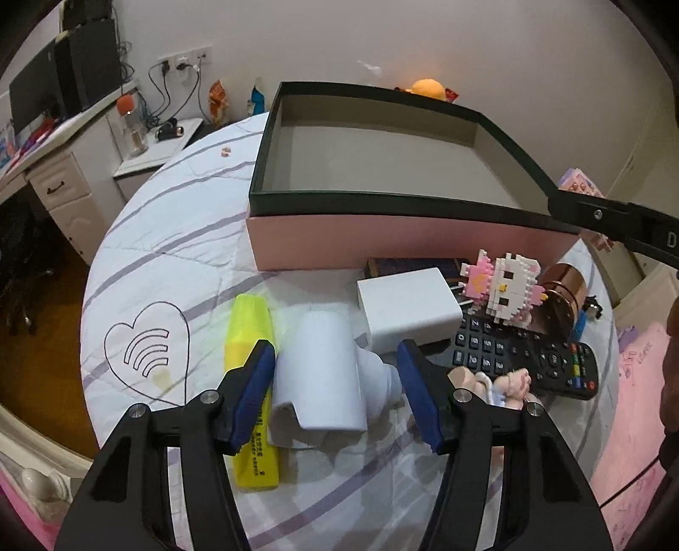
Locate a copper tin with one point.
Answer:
(560, 297)

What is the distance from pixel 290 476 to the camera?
9.6cm

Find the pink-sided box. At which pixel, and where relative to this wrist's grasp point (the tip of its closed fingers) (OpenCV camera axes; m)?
(382, 250), offset (0.030, -0.052, 0.026)

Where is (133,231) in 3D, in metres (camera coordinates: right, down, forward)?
(-0.164, -0.039, 0.167)

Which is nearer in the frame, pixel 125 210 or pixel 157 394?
pixel 157 394

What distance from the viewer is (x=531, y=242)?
0.163 metres

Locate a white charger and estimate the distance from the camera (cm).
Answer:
(408,305), 12.7 cm

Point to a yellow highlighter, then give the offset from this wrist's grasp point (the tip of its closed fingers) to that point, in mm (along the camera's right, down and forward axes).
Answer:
(249, 327), offset (-42, -10, -4)

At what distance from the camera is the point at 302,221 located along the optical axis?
0.132 m

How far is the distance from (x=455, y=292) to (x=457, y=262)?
0.031 m

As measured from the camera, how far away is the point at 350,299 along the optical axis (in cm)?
15.5

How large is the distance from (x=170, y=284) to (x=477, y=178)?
12.54 inches

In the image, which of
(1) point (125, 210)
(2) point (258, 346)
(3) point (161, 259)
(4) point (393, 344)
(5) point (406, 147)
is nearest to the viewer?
(2) point (258, 346)

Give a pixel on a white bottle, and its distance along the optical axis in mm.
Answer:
(318, 373), 86 mm

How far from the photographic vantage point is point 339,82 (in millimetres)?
876

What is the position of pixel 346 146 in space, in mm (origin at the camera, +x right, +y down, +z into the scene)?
(15, -141, 254)

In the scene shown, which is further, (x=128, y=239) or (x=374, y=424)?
(x=128, y=239)

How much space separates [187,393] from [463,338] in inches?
6.04

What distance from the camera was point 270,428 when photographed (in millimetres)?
99

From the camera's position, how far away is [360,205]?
0.129 m

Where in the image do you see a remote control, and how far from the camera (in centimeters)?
(526, 360), 11.9 centimeters

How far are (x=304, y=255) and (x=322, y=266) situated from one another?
0.015 meters

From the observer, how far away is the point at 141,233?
0.547ft
